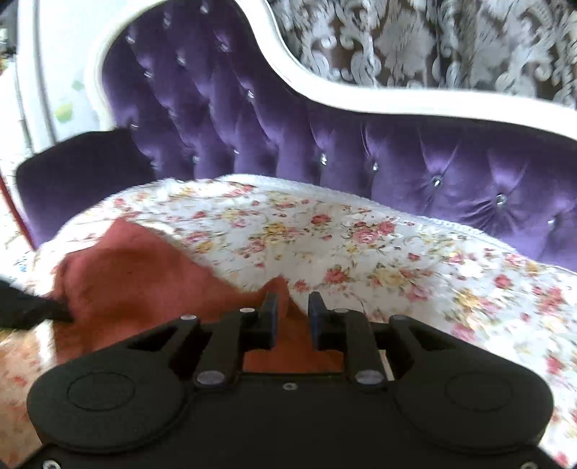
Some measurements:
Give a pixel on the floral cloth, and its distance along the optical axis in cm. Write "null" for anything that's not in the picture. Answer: (x=361, y=238), 32.4 cm
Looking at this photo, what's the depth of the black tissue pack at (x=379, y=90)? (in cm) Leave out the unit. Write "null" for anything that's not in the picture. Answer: null
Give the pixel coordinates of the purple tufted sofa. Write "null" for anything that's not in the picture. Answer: (x=397, y=152)
